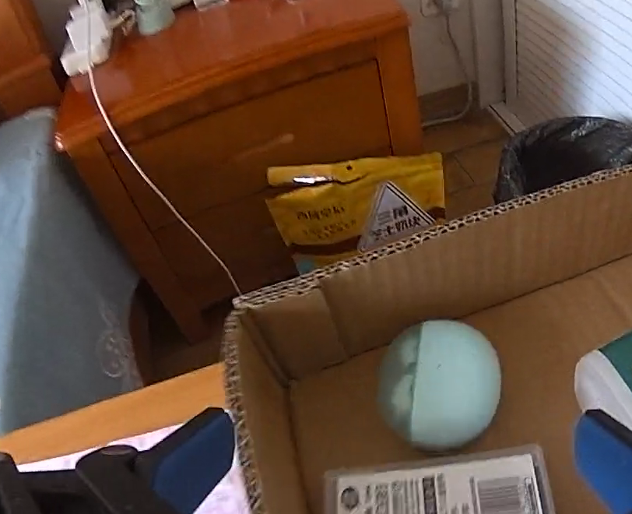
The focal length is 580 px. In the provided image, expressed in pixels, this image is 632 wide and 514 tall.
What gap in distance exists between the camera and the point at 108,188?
0.742 meters

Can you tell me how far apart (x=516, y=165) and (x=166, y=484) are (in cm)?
75.0

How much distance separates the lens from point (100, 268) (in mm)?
754

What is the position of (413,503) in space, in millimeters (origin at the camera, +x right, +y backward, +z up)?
(34, -200, -91)

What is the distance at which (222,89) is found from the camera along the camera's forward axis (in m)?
0.691

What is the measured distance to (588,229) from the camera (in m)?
0.244

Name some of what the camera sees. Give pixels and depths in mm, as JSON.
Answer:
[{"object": "wooden nightstand", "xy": [256, 84], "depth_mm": 700}, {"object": "black bin", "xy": [575, 153], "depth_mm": 818}, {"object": "mint round case", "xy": [439, 383], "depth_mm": 223}, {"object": "yellow bag", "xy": [356, 212], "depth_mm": 815}]

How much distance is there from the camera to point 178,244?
2.770 feet

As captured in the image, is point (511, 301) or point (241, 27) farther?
point (241, 27)

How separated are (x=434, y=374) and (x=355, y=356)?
52 millimetres

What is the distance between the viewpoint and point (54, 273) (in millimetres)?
623

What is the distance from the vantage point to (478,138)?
123.2 cm

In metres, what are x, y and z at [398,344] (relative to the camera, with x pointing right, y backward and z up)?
(0.035, -0.243, -0.037)

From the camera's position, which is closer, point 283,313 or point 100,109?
point 283,313

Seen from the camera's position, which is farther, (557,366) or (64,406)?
(64,406)

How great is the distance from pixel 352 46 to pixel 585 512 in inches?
24.78

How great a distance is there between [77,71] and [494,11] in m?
0.829

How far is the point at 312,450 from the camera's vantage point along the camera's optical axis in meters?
0.241
